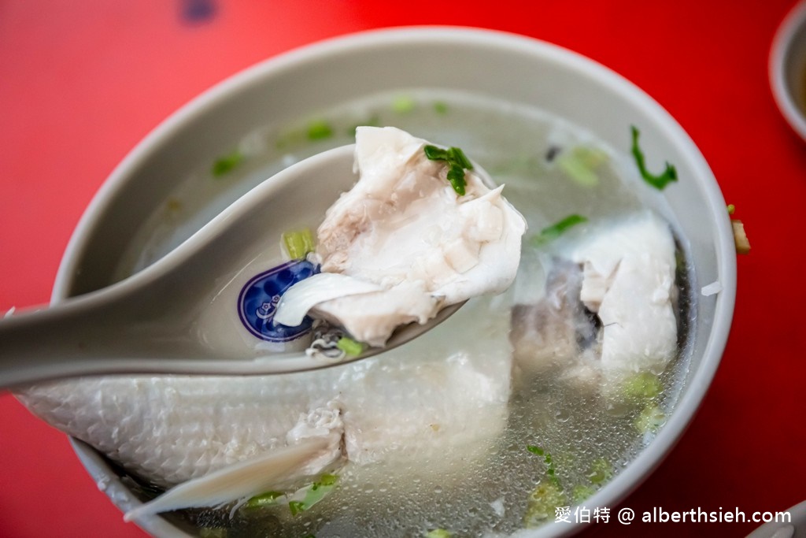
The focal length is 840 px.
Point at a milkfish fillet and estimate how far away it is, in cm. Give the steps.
Location: (299, 412)
Edges: (29, 408), (508, 388)
Apparent size = √((508 - 29)² + (408 - 388)²) = 479 px
True size ≈ 10.7 cm
Distance from the camera = focal length × true size / apparent size = 840 × 10.7 / 479 = 18.8 cm
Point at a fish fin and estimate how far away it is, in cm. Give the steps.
Location: (239, 478)
Edges: (123, 518), (338, 444)
Apparent size = √((338 - 123)² + (518 - 444)²) = 227 px
True size ≈ 4.8 cm
Distance from the camera = focal length × true size / apparent size = 840 × 4.8 / 227 = 17.8 cm
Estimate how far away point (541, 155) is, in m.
0.221
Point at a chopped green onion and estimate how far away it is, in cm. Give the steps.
Location: (645, 172)
Edges: (630, 126), (666, 185)
Apparent size = √((666 - 630)² + (185 - 126)²) = 69 px
True size ≈ 1.6 cm
Distance from the camera = focal length × true size / apparent size = 840 × 1.6 / 69 = 19.5 cm
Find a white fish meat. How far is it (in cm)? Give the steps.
Location: (405, 243)
Edges: (275, 317), (502, 187)
Apparent size = √((502 - 275)² + (317 - 187)²) = 262 px
True size ≈ 5.6 cm
Distance from the camera = focal length × true size / apparent size = 840 × 5.6 / 262 = 18.0 cm
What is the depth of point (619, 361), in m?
0.187
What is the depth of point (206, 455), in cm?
18.0
